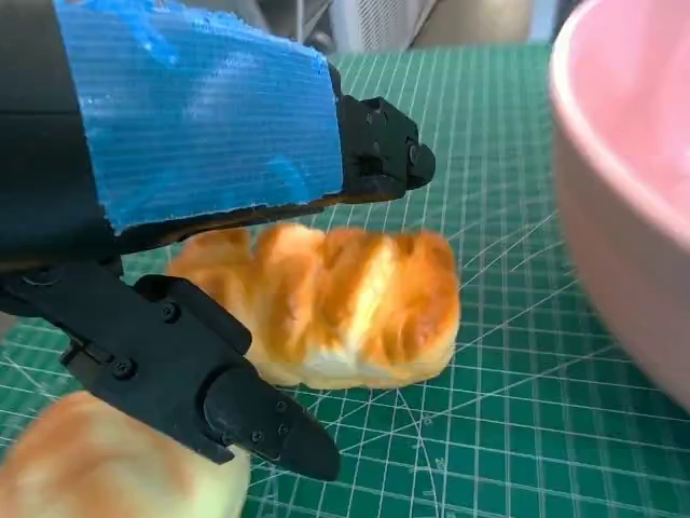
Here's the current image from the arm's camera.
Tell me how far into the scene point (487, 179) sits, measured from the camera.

Approx. 0.223 meters.

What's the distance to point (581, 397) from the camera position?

Approx. 0.143 meters.

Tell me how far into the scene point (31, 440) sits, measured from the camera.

Approx. 0.117 meters.

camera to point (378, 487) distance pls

Approx. 0.135 meters.

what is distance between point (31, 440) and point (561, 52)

Approx. 0.177 meters.

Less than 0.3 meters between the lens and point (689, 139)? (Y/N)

Y.

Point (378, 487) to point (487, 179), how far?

Approx. 0.159 meters.

